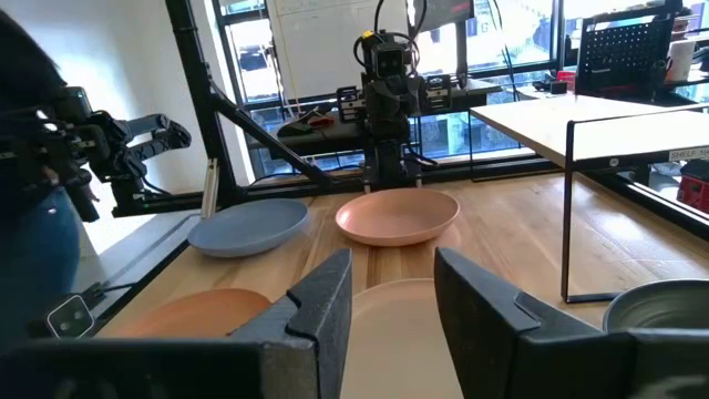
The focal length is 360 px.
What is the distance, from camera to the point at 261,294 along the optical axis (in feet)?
1.349

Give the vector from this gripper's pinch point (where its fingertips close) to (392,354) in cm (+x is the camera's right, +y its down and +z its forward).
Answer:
(1.8, 12.2, 21.9)

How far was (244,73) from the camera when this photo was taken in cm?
325.7

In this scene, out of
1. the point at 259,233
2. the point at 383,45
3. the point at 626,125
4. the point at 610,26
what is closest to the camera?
the point at 626,125

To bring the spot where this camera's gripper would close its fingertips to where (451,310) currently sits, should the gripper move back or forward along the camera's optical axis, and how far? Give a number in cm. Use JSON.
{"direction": "back", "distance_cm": 2.0}

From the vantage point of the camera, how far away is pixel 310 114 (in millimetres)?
1267

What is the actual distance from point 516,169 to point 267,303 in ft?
1.867

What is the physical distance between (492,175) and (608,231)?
288mm

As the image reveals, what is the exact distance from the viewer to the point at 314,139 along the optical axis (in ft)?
3.690

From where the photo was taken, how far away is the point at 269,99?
10.874 ft

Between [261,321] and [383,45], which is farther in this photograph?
[383,45]

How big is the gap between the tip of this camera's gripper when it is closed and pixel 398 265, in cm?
37.0

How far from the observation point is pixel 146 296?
48.0cm

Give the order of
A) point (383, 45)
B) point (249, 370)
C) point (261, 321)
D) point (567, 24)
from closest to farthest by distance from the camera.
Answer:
point (249, 370) < point (261, 321) < point (383, 45) < point (567, 24)

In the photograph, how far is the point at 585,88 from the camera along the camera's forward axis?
2.193 m

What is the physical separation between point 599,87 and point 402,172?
210.9cm

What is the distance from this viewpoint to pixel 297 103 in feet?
10.241

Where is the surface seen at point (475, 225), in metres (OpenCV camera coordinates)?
(0.175, 0.038, 0.548)

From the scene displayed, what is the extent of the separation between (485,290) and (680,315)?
1.145ft

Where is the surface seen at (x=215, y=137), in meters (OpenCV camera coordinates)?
(-0.303, -0.130, 0.744)

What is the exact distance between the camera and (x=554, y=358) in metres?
0.051

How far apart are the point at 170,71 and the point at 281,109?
3.073ft

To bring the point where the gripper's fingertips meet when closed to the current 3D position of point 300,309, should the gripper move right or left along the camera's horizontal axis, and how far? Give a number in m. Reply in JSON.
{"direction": "left", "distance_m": 0.022}

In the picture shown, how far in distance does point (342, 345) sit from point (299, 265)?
1.421ft

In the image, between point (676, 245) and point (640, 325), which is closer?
point (640, 325)

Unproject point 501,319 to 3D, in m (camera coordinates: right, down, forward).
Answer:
(0.025, 0.022, 0.065)

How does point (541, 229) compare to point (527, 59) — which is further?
point (527, 59)
